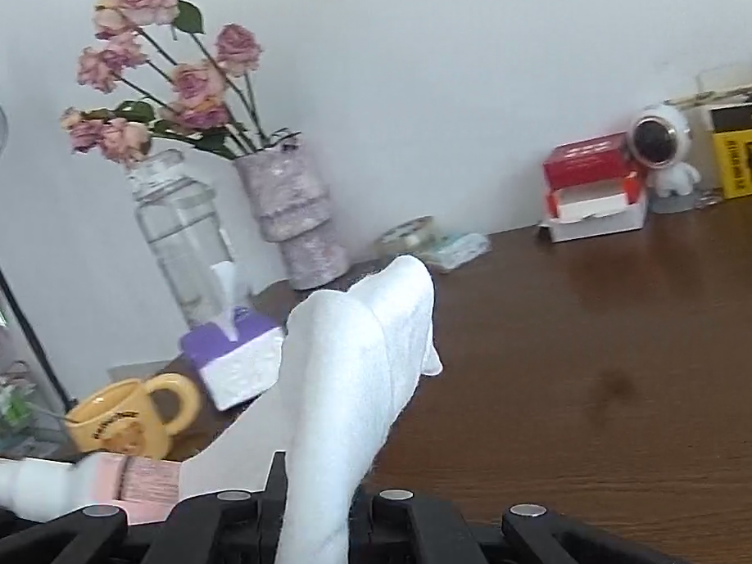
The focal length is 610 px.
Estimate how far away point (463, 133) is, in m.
0.822
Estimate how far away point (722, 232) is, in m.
0.534
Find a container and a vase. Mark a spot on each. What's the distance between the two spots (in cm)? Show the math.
Container: pixel (178, 217), depth ~ 75.8 cm
Vase: pixel (287, 191), depth ~ 90.0 cm
Difference across the image ~ 14.6 cm
Depth difference = 90.0 - 75.8 = 14.2 cm
Distance = sqrt(difference across the image**2 + depth difference**2) = sqrt(14.6**2 + 14.2**2) = 20.4 cm
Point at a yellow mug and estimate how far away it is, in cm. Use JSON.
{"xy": [118, 421], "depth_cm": 56.8}
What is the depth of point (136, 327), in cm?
146.2
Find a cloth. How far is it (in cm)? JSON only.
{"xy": [360, 350], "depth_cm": 11.1}
